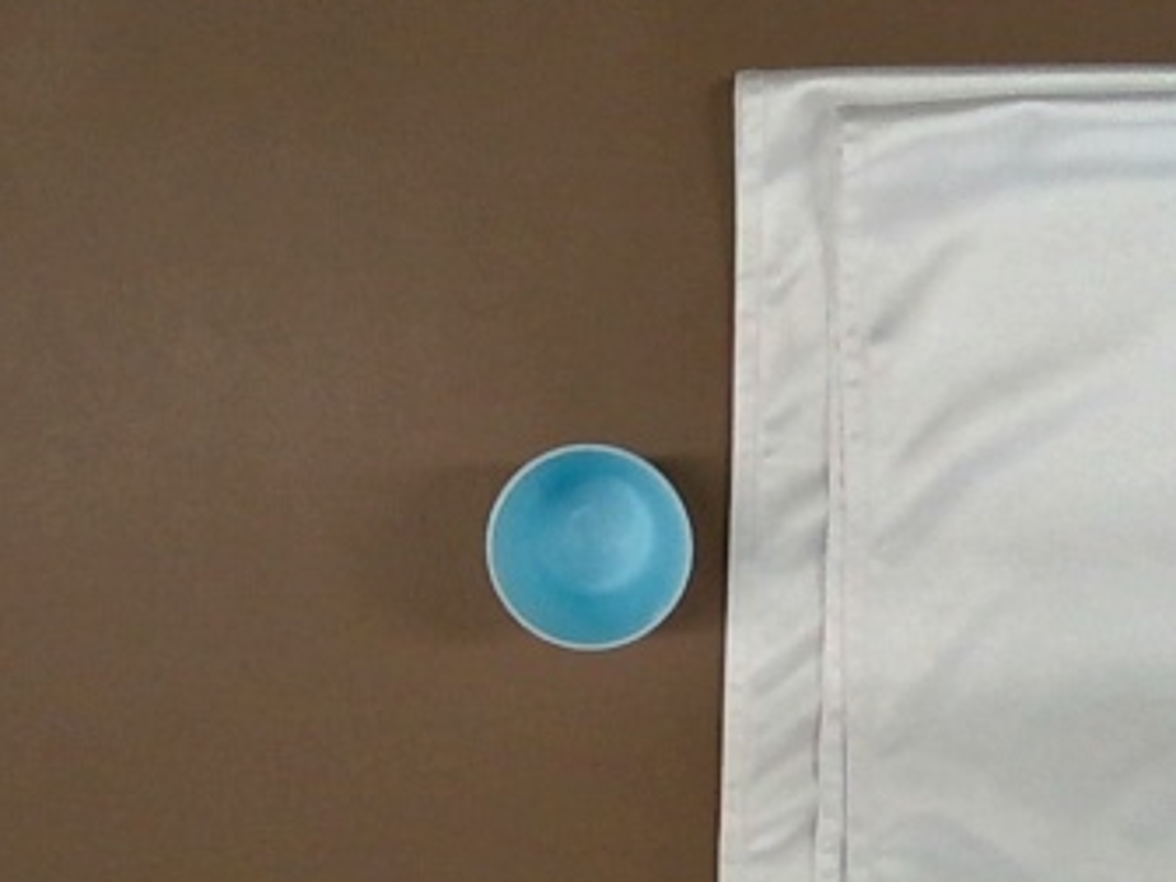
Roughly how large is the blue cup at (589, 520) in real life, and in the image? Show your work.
True span ≈ 8.6 cm
Endpoints: (589, 446), (589, 649)
Apparent span = 649 - 446 = 203 px
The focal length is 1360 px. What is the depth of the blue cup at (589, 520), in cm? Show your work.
Depth = focal length × true span / apparent span = 1360 × 8.6 / 203 = 57.6 cm
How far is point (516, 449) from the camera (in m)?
0.589
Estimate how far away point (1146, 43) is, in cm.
57.7
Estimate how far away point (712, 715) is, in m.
0.594
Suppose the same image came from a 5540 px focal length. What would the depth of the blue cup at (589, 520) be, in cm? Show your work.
Depth = focal length × true span / apparent span = 5540 × 8.6 / 203 = 234.7 cm
